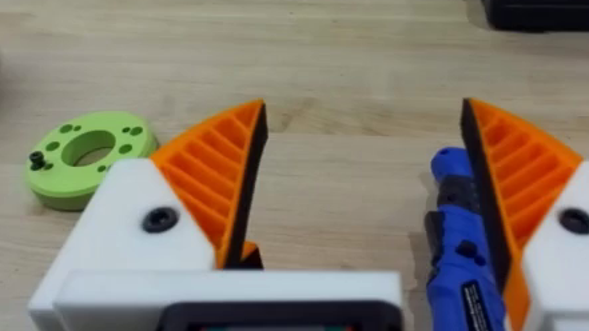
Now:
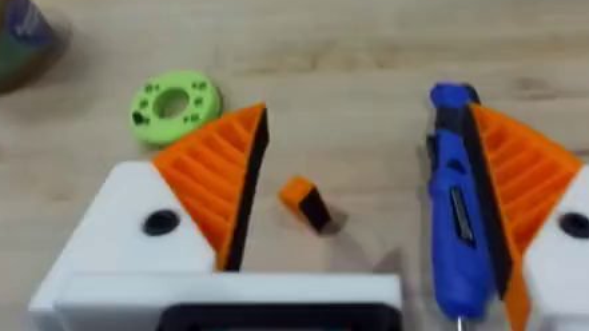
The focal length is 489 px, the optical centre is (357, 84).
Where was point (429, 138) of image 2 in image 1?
[429, 216]
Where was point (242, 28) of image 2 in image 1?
[204, 79]
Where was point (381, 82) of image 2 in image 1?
[367, 149]
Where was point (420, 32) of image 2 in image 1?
[418, 100]
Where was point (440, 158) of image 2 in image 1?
[445, 242]
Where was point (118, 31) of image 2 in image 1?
[53, 70]
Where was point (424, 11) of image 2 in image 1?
[424, 78]
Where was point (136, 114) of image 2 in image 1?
[38, 157]
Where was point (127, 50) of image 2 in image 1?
[57, 90]
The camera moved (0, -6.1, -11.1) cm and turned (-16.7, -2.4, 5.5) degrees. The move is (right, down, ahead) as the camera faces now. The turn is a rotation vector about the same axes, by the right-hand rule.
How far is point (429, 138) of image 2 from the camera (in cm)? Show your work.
In image 1: (429, 216)
Lens distortion: small
With the camera's turn undone = (429, 216) rotated by (16.7, 2.4, -5.5) degrees = (453, 63)
Parallax in y = 63 − 138 = -75 px
Pixels from centre = 63 − 84 = -21 px
Depth = (focal length × move down − pixels from centre × move ahead) / parallax = (489 × (-6.1) − (-21) × (-11.1)) / (-75) = (-2982.9 − 233.1) / (-75) = -3216 / (-75) = 42.9 cm
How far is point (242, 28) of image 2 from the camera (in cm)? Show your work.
In image 1: (204, 79)
Lens distortion: small
With the camera's turn undone = (204, 79) rotated by (16.7, 2.4, -5.5) degrees = (214, -52)
Parallax in y = -52 − 28 = -80 px
Pixels from centre = -52 − 84 = -136 px
Depth = (focal length × move down − pixels from centre × move ahead) / parallax = (489 × (-6.1) − (-136) × (-11.1)) / (-80) = (-2982.9 − 1509.6) / (-80) = -4492.5 / (-80) = 56.2 cm
